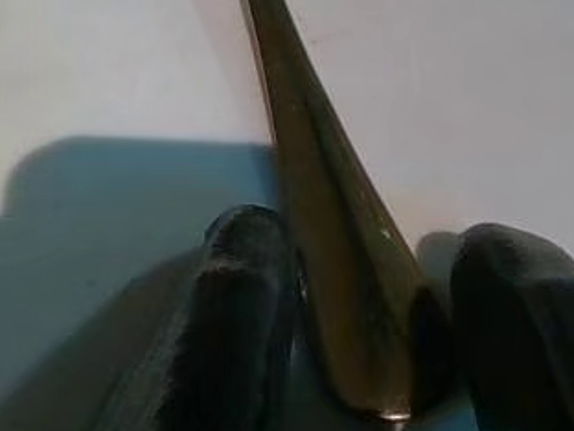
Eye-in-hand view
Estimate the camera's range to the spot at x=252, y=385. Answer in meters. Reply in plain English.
In this image, the depth of the spot at x=252, y=385 is roughly 0.067 meters.
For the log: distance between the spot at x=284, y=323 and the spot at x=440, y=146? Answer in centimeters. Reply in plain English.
The direct distance between the spot at x=284, y=323 and the spot at x=440, y=146 works out to 5.1 centimeters.
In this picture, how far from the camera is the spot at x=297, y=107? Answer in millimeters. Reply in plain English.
The estimated depth of the spot at x=297, y=107 from the camera is 122 millimeters.
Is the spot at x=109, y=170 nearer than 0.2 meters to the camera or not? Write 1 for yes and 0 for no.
1
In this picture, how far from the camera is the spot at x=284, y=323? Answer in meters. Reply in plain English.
The z-distance from the camera to the spot at x=284, y=323 is 0.086 meters.
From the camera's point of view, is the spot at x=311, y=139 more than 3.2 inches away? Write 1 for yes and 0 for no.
1
